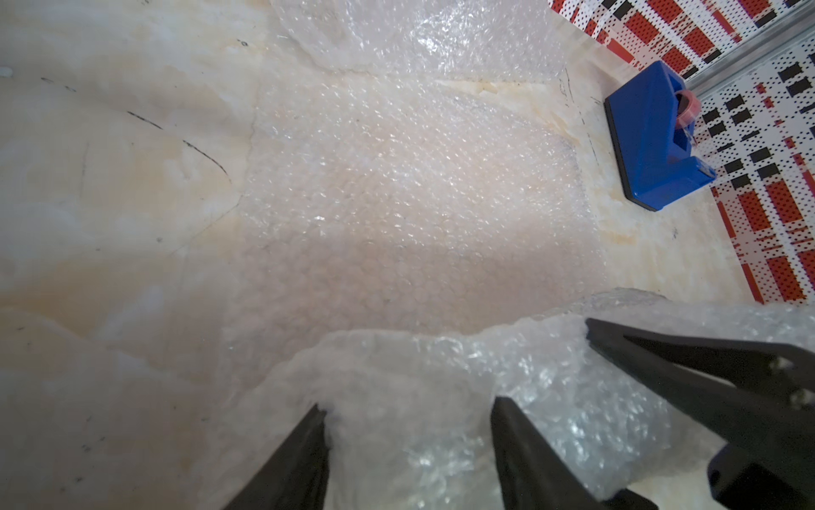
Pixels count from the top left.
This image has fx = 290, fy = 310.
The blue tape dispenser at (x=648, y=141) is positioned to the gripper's right.
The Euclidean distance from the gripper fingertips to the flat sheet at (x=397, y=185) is 13.2 cm.
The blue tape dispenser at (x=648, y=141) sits 32.9 cm from the camera.
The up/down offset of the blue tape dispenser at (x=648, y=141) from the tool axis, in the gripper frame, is 4.6 cm up.
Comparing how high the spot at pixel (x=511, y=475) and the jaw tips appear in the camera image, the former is lower.
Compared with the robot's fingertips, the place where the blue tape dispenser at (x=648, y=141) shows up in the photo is higher.
